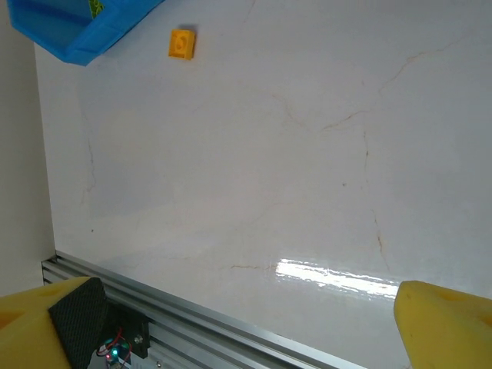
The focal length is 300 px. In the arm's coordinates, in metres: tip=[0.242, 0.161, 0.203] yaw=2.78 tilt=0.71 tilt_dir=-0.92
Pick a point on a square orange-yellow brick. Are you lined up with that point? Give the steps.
Square orange-yellow brick: pixel (181, 44)
Spot straight below the gripper: (384, 205)
Offset right in the picture: about -0.226 m
Offset up in the picture: about 0.168 m
Picture right, in the arm's axes = (cos(yaw), sin(yaw)) = (cos(2.78), sin(2.78)) = (-0.935, 0.354)
Picture up, in the arm's axes = (-sin(yaw), cos(yaw)) = (-0.354, -0.935)
Move = offset right * picture right + offset up * picture up = -0.226 * (-0.935, 0.354) + 0.168 * (-0.354, -0.935) = (0.152, -0.237) m
New position = tip + move = (0.242, 0.161) + (0.152, -0.237) = (0.394, -0.076) m
Distance to move = sqrt(0.152^2 + (-0.237)^2) = 0.282 m
Lined up (within 0.02 m)? 0.282 >= 0.02, so no
